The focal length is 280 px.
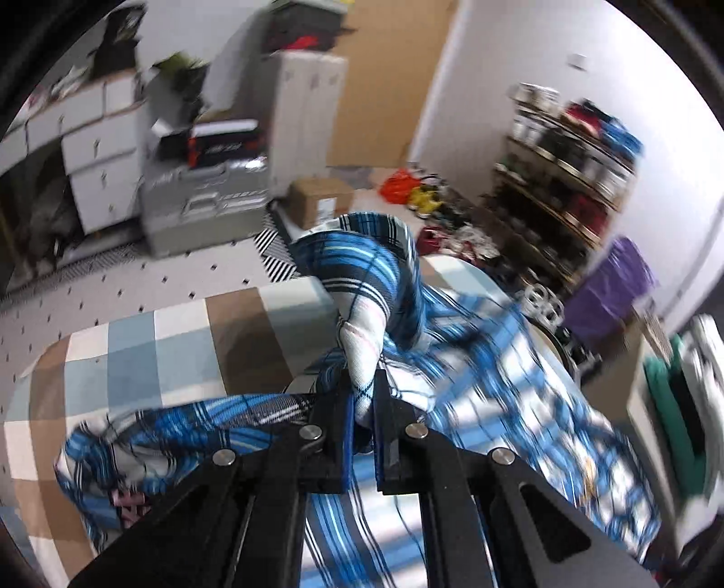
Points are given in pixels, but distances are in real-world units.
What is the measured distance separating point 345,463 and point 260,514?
0.090 feet

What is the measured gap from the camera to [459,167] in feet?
5.093

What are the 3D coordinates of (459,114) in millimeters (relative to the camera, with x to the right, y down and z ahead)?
(643, -1277, 1408)

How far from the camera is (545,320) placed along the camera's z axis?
0.864 metres

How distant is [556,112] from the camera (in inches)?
28.10

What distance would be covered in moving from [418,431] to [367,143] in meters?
1.923

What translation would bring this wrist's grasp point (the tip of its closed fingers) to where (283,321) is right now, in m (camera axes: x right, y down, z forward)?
(-0.063, -0.025, 0.097)

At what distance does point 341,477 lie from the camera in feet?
0.206

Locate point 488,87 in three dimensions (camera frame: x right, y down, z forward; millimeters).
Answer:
(773, -1349, 1142)

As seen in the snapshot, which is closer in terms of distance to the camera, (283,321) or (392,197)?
(283,321)

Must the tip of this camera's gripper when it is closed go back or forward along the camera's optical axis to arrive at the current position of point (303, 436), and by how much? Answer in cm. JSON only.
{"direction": "back", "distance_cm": 5.6}

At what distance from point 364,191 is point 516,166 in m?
0.814

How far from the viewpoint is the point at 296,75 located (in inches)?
28.72

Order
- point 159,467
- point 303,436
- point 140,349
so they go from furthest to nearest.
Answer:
1. point 140,349
2. point 159,467
3. point 303,436

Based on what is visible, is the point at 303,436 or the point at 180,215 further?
the point at 180,215

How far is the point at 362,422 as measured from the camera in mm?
97

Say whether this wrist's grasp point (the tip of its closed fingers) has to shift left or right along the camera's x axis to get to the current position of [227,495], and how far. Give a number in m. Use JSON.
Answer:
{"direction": "left", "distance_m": 0.032}

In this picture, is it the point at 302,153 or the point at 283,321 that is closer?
the point at 283,321

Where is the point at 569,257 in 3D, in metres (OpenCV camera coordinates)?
(0.932, -0.238, 0.970)

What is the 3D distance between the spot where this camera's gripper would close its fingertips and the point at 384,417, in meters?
0.046

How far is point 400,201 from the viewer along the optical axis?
1.411 m

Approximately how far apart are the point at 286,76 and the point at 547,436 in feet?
3.856

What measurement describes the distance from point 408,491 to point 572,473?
8.92 inches

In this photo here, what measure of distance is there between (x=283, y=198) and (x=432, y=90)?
54.19 inches

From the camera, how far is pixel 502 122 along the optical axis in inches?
46.03

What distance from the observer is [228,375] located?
0.594ft

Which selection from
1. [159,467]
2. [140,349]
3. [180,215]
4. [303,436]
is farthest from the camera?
[180,215]
